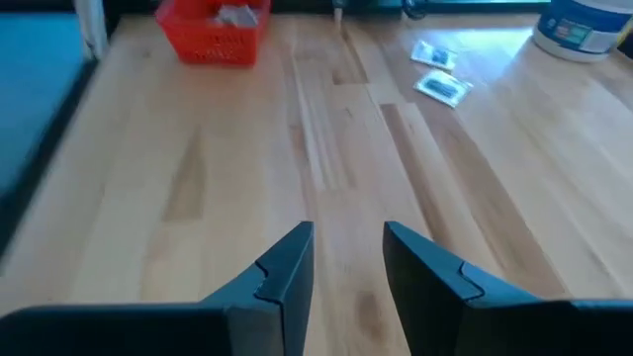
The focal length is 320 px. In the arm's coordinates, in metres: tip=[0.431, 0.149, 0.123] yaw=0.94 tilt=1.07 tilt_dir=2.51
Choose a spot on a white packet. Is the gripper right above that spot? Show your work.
White packet: pixel (440, 85)
Going straight down, the gripper lands at: (337, 341)
Error right in the image ≈ 0.135 m
Error up in the image ≈ 0.290 m
Image right, in the arm's axes = (cos(yaw), sin(yaw)) = (cos(0.94), sin(0.94)) = (0.590, 0.808)
Image up, in the arm's axes = (-sin(yaw), cos(yaw)) = (-0.808, 0.590)
Move = error right * image right + error up * image up = 0.135 * (0.590, 0.808) + 0.290 * (-0.808, 0.590) = (-0.155, 0.280) m
Goal = tip + move = (0.431, 0.149) + (-0.155, 0.280) = (0.276, 0.429) m
Length of the move = sqrt((-0.155)^2 + 0.280^2) = 0.320 m
Lined up (within 0.02 m)? 0.320 >= 0.02, so no
